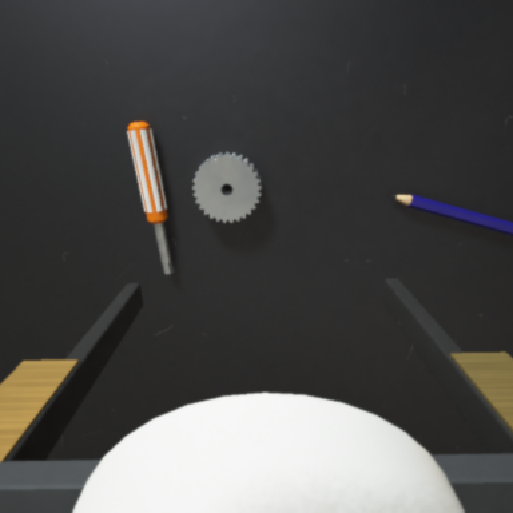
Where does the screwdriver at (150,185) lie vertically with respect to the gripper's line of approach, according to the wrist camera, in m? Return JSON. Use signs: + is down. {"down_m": -0.029}
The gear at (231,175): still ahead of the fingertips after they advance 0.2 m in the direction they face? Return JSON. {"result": false}
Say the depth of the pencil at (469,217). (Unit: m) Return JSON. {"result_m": 0.277}
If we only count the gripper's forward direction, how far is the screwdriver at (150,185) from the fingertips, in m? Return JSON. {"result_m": 0.113}
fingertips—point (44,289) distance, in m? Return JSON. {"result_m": 0.230}
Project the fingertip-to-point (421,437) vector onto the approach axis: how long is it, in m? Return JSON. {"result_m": 0.134}
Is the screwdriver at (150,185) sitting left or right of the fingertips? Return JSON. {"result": "left"}
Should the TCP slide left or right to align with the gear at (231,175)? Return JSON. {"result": "left"}
